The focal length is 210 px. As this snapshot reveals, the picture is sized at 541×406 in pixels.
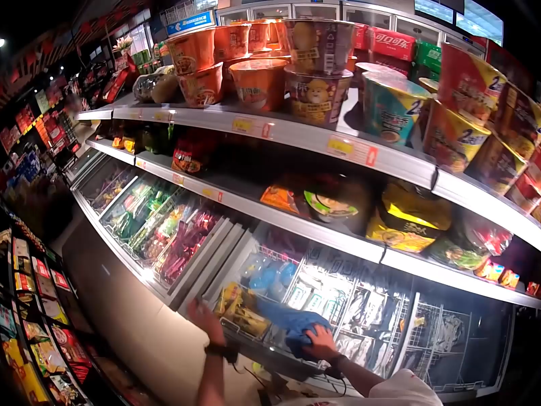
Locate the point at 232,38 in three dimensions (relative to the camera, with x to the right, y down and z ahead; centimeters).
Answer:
(-10.6, -45.3, 43.3)

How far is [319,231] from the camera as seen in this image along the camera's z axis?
1.931 feet

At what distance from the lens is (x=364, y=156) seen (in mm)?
350

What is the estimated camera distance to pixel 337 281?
3.246 ft

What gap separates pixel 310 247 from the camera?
1083mm

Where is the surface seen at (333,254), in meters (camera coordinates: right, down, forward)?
(0.351, 0.291, 1.104)

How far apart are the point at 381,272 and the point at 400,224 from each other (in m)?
0.639

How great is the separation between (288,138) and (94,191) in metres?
2.183

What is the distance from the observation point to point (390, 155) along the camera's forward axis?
33.1cm

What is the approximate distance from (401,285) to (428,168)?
83.8 cm

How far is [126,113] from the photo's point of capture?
63.1 centimetres

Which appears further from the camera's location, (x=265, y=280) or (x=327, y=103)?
(x=265, y=280)

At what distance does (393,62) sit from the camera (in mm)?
621

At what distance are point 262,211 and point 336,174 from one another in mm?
277

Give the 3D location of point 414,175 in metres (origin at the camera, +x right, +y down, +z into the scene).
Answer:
(0.269, -0.050, 0.318)

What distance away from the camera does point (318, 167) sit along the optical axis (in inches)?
27.90

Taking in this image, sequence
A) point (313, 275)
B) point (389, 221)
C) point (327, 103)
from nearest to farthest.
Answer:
point (327, 103) < point (389, 221) < point (313, 275)

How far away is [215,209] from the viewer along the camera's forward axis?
1.217m

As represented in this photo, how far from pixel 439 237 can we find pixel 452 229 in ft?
0.162

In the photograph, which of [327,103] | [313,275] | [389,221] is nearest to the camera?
[327,103]

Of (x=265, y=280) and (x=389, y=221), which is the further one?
(x=265, y=280)

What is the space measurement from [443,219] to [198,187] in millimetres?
792
